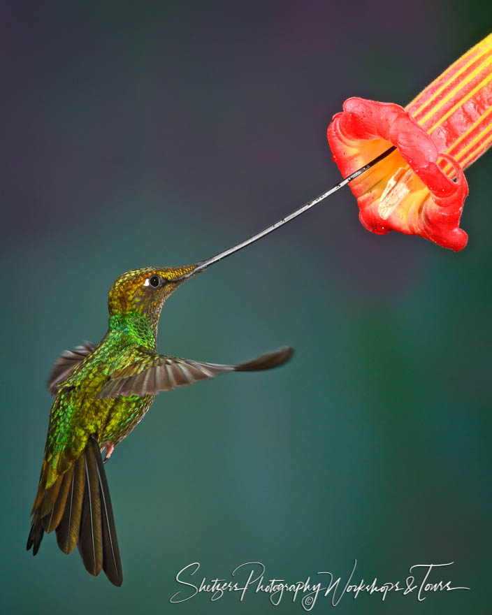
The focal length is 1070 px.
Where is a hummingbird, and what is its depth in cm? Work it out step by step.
Location: (121, 405)
Opposite edges: (33, 552), (393, 147)
Apparent size = √((393 - 33)² + (552 - 147)²) = 542 px
Physical size ≈ 21.0 cm
Depth = focal length × physical size / apparent size = 1070 × 21.0 / 542 = 41.5 cm
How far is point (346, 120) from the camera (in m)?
0.392
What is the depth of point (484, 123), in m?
0.393
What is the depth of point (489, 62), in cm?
39.8
